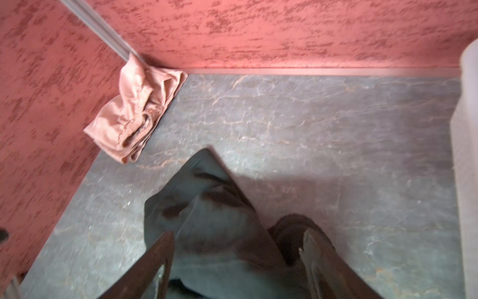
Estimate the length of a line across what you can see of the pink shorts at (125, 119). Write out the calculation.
Real size ≈ 29.5 cm
Opposite edges: (105, 152), (157, 68)
Apparent size = √((157 − 105)² + (152 − 68)²) = 99 px
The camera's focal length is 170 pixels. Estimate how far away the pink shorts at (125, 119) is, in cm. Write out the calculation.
Depth = focal length × real size ÷ apparent size = 170 × 29.5 ÷ 99 = 50.7 cm
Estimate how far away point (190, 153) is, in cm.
41.3
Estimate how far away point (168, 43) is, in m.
0.51
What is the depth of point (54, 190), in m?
0.53
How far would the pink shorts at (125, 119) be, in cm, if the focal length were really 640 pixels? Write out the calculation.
Depth = focal length × real size ÷ apparent size = 640 × 29.5 ÷ 99 = 190.7 cm
